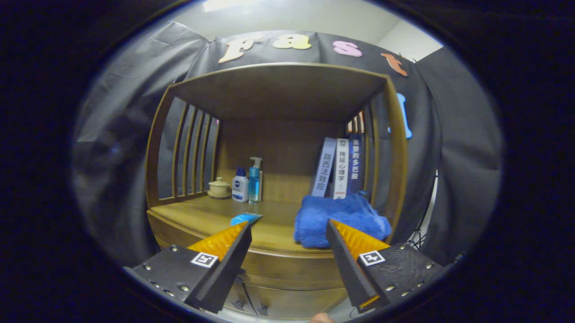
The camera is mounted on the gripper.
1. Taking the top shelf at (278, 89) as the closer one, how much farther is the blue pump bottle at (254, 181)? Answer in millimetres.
approx. 182 mm
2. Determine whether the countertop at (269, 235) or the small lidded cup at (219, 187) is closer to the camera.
the countertop
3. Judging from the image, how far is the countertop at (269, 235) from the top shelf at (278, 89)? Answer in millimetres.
approx. 406 mm
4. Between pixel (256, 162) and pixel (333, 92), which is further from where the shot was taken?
pixel (256, 162)
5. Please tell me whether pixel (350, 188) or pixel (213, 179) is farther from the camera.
pixel (213, 179)
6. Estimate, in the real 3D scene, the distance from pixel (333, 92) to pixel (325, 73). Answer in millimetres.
approx. 91 mm
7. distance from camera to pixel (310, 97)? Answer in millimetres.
approx. 375 mm
